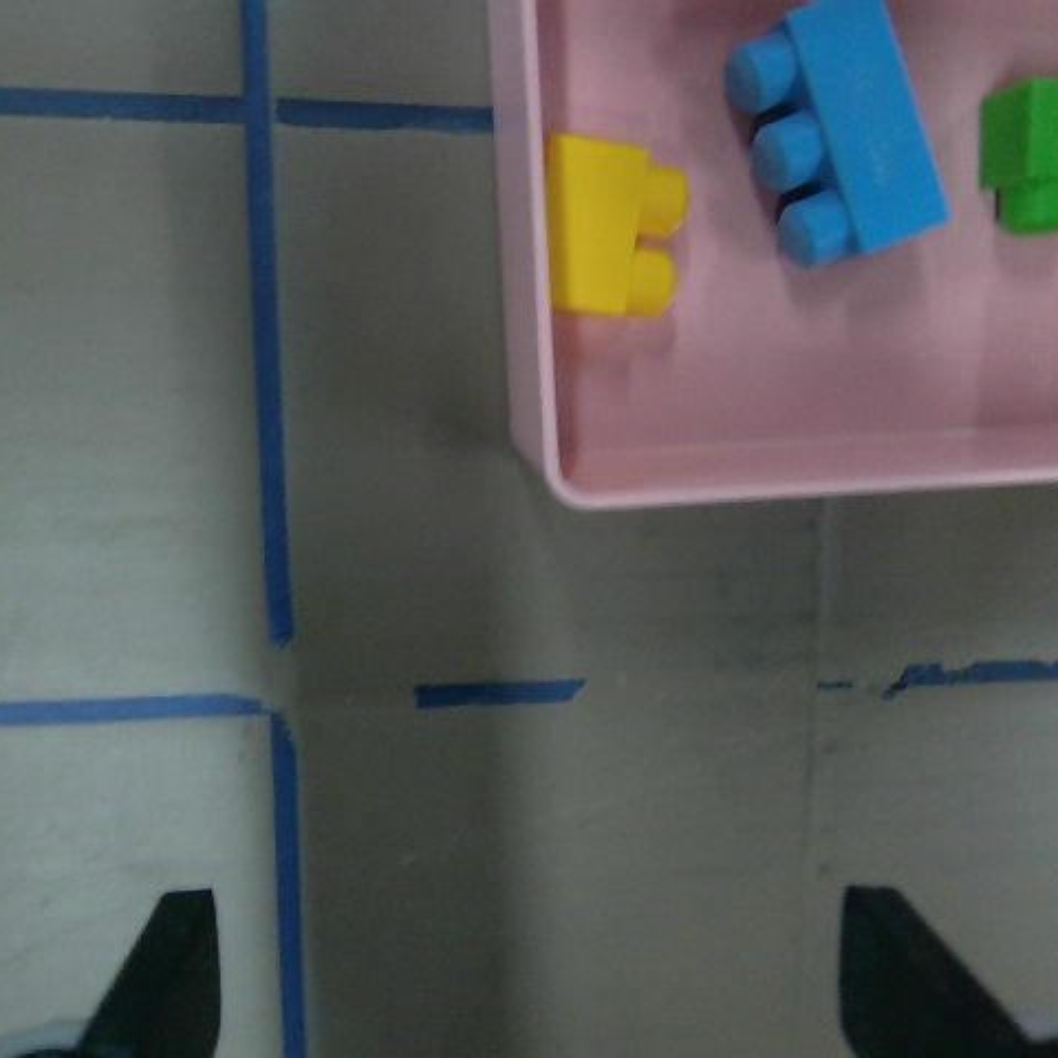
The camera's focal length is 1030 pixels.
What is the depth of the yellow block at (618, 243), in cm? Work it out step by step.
True size: about 6.3 cm
Edges: (618, 144), (618, 316)
Size in the image = 316 - 144 = 172 px
Distance = focal length * true size / size in the image = 1030 * 6.3 / 172 = 37.7 cm
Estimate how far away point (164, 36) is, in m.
0.380
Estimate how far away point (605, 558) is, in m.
0.443
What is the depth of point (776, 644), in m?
0.461
